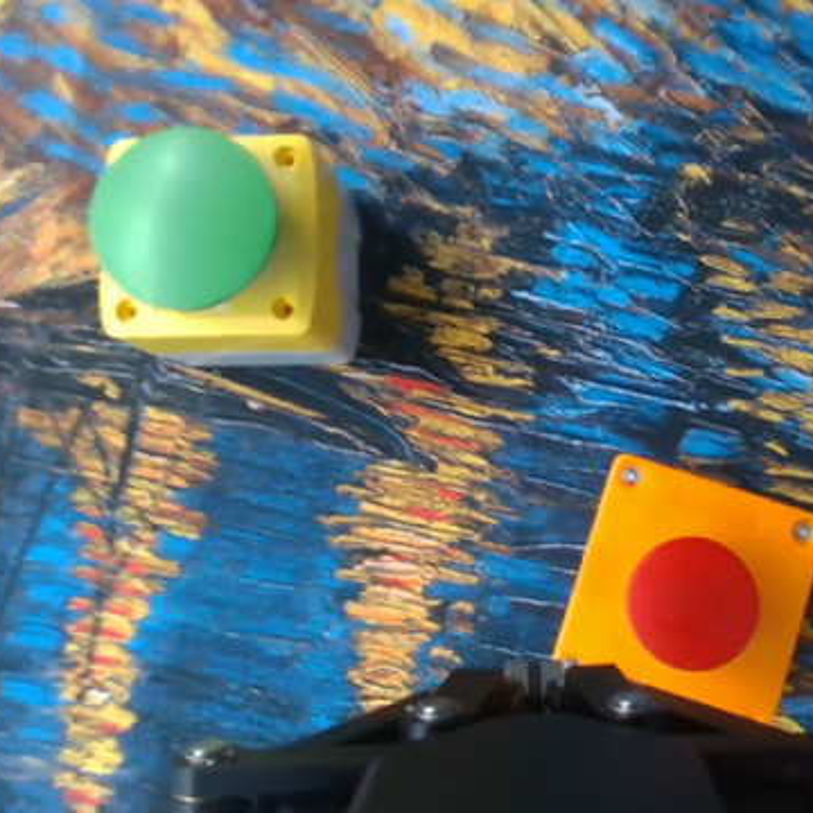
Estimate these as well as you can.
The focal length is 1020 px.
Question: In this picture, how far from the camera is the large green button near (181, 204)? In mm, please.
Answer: 324 millimeters

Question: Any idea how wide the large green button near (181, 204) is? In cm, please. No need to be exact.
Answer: 6 centimeters

